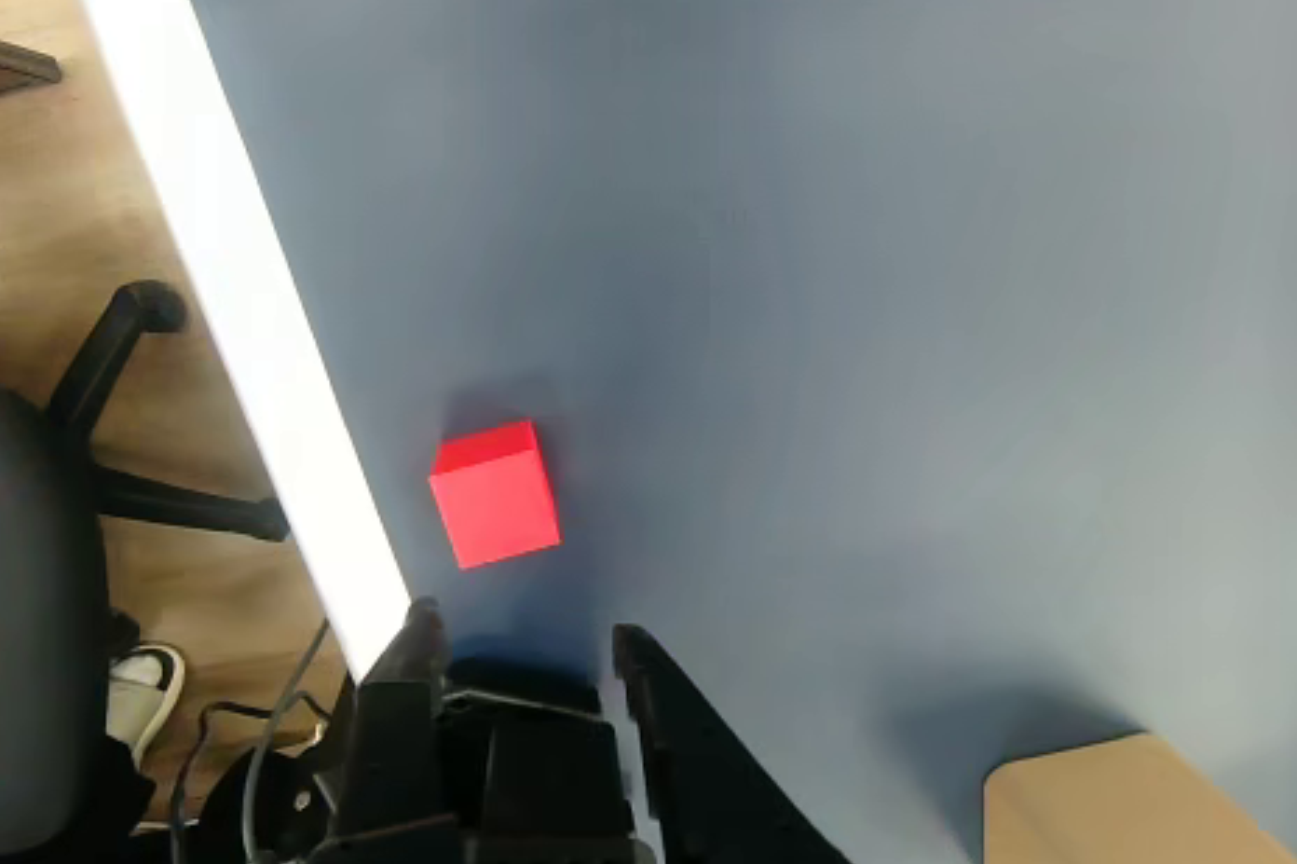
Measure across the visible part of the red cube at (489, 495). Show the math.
Real span ≈ 3.0 cm
Edges: (439, 509), (549, 480)
Span in the image = √((549 − 439)² + (509 − 480)²) = 114 px
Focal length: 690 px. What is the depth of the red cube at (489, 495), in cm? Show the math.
Distance = focal length × real span / span in the image = 690 × 3.0 / 114 = 18.2 cm
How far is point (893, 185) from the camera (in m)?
0.188
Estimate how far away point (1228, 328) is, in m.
0.206
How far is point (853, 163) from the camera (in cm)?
18.5
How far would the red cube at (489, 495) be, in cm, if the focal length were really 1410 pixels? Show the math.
Distance = focal length × real span / span in the image = 1410 × 3.0 / 114 = 37.1 cm
